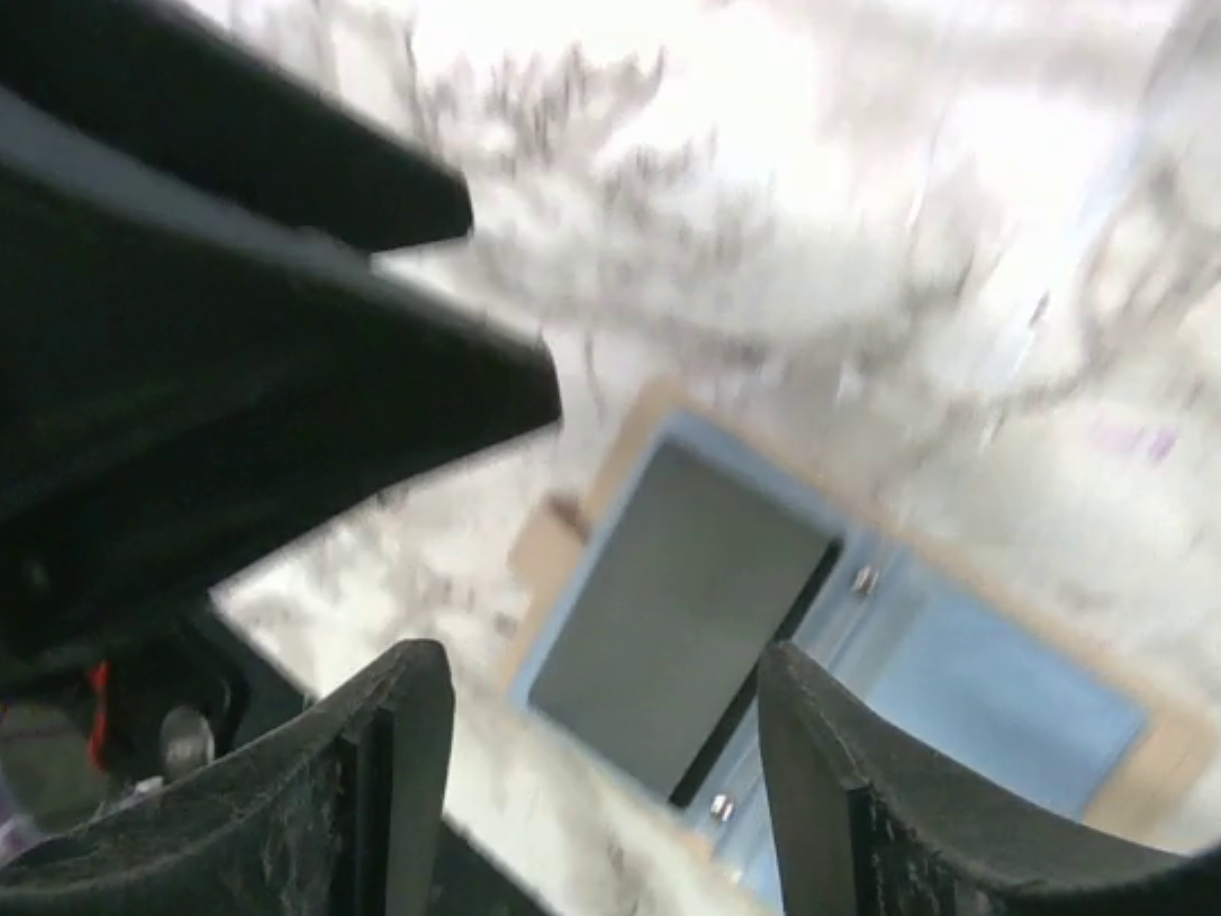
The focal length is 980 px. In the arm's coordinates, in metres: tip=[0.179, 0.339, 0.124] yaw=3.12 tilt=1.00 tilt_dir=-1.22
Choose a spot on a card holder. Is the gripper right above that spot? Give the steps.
Card holder: at (849, 635)
Going straight down, the gripper lands at: (821, 624)
Gap right in the picture ≈ 0.007 m
Gap up in the picture ≈ -0.003 m
Picture right, in the arm's axes = (cos(yaw), sin(yaw)) = (cos(3.12), sin(3.12)) = (-1.000, 0.022)
Picture up, in the arm's axes = (-sin(yaw), cos(yaw)) = (-0.022, -1.000)
Move = gap right × picture right + gap up × picture up = 0.007 × (-1.000, 0.022) + (-0.003) × (-0.022, -1.000) = (-0.007, 0.003) m
New position = tip + move = (0.179, 0.339) + (-0.007, 0.003) = (0.172, 0.342) m
Distance to move = √((-0.007)² + 0.003²) = 0.008 m
Lined up (within 0.02 m)? 0.008 < 0.02, so yes
